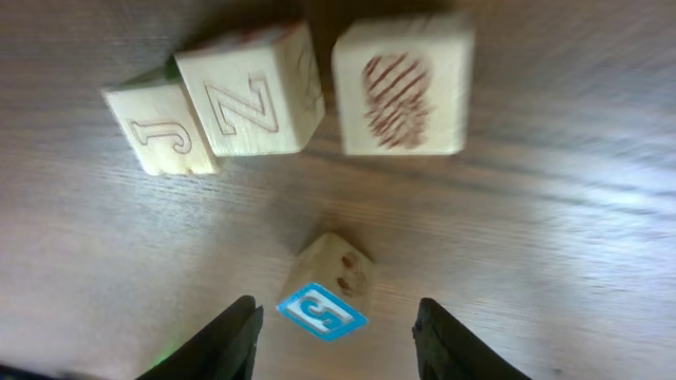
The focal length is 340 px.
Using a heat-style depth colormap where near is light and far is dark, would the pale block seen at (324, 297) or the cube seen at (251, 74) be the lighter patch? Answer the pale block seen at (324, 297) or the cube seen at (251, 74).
the cube
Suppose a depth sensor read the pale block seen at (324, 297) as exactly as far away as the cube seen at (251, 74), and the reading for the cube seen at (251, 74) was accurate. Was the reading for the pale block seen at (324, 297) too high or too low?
too low
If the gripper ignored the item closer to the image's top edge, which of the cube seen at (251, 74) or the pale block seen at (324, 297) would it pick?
the pale block
